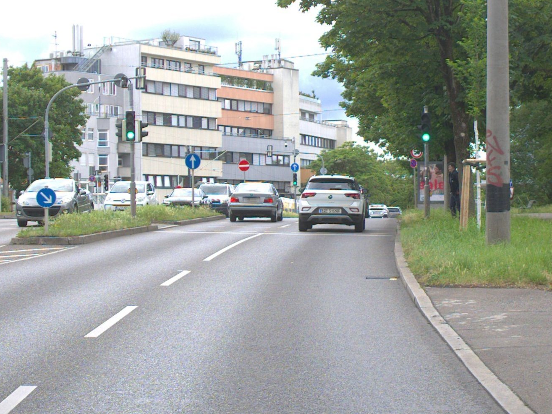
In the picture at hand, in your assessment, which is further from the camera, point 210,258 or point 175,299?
point 210,258

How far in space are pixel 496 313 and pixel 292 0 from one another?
18.2 metres

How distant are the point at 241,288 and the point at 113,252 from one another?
8315mm

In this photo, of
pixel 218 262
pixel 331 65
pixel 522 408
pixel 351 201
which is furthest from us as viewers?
pixel 331 65

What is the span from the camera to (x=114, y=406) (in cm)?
919

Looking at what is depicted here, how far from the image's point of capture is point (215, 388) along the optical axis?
33.1ft

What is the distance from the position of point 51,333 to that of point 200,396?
3808 millimetres

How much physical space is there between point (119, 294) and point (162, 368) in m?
6.56

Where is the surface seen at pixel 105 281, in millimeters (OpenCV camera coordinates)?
(-2325, 1000, 19560)

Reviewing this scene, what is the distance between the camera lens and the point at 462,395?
10058 mm

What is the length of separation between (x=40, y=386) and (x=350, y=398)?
2.16m

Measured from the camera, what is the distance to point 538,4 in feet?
118

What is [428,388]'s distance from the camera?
10.4m

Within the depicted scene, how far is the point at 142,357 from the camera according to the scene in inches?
458

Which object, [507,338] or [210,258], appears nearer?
[507,338]

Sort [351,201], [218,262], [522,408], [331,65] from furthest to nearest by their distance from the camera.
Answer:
[331,65] → [351,201] → [218,262] → [522,408]

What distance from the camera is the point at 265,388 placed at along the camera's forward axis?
10.2 m

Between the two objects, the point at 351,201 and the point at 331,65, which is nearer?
the point at 351,201

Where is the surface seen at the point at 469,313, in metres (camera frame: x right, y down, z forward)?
(2.10, 1.13, 15.60)

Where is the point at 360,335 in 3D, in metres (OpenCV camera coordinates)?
(0.81, 1.22, 13.77)

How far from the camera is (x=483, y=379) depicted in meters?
10.8

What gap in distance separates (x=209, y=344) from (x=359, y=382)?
2.42 metres

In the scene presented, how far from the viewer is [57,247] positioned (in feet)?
90.5
